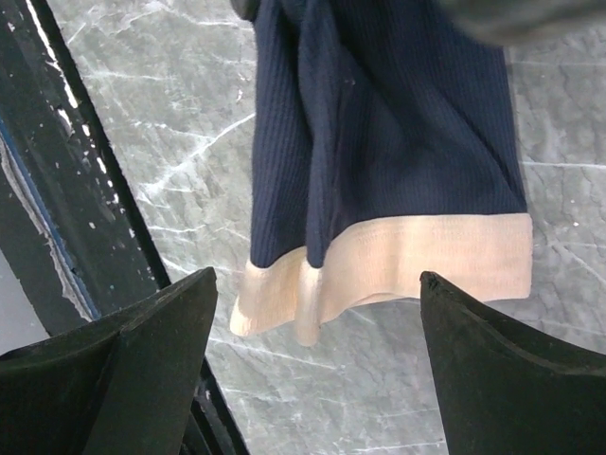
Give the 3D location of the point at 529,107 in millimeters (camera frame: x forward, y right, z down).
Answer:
(162, 94, -49)

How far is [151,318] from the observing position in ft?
0.32

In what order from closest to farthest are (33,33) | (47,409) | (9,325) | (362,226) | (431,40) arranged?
(47,409) < (431,40) < (362,226) < (33,33) < (9,325)

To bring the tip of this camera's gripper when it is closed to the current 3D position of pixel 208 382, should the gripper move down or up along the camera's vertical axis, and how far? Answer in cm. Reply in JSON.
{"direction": "down", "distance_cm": 8.5}

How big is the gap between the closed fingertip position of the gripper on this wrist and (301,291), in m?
0.01

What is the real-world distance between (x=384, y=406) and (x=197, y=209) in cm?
15.5

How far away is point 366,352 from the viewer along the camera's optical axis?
0.23m

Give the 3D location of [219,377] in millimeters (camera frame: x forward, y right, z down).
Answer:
(272, -54, 98)

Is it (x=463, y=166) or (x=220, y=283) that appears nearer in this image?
(x=463, y=166)

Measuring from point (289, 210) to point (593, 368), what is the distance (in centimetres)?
10.6

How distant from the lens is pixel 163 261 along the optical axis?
0.842 ft

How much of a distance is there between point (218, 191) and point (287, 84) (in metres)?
0.11

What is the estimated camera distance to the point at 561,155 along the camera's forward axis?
163 millimetres

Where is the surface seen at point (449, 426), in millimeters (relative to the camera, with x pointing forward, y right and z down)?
(109, 40, 54)

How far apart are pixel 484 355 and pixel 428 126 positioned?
11.1 centimetres

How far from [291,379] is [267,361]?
1.8cm

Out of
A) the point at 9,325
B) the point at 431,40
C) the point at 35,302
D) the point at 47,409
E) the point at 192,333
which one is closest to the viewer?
the point at 47,409

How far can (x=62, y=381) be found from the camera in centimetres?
6.7

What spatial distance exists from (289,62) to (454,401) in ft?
0.36

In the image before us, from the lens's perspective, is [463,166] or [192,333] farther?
[463,166]

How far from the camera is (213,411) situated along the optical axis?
28.5 centimetres

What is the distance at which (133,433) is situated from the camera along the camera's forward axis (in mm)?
90

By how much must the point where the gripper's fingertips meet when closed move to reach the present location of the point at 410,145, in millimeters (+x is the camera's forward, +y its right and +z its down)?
(27, 42, -54)

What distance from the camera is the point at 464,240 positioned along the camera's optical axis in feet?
0.58

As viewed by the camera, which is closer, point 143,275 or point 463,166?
point 463,166

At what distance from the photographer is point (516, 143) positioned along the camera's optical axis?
0.551ft

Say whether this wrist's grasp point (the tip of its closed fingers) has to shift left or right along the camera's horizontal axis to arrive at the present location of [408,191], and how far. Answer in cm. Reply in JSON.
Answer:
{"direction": "right", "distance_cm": 4.2}
